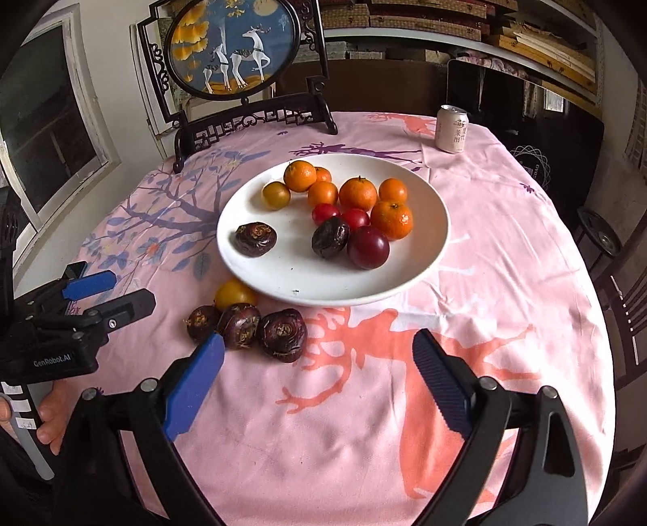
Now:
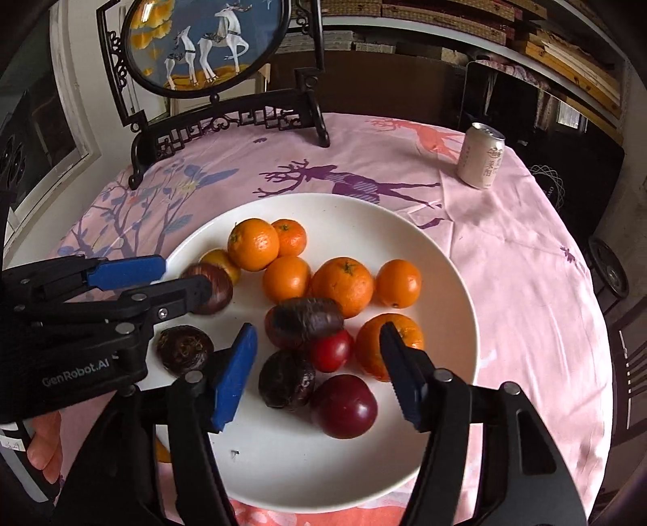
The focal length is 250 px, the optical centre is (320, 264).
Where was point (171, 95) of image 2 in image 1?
[208, 98]
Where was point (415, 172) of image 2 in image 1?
[402, 145]
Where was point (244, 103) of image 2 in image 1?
[268, 104]
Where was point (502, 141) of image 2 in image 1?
[464, 114]
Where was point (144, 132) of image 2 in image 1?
[184, 128]
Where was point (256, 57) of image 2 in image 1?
[276, 68]
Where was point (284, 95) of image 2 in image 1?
[300, 97]
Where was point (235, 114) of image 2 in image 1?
[262, 113]
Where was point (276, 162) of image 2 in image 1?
[299, 145]
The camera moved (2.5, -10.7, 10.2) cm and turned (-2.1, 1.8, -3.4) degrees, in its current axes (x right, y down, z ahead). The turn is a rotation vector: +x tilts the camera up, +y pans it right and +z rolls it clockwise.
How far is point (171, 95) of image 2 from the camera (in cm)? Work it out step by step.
In image 1: (208, 98)
Lens distortion: too large to triangulate
Depth by eye ≈ 31.0 cm
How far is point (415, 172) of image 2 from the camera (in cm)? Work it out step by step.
In image 1: (402, 145)
Lens distortion: too large to triangulate
Depth by eye ≈ 32.3 cm
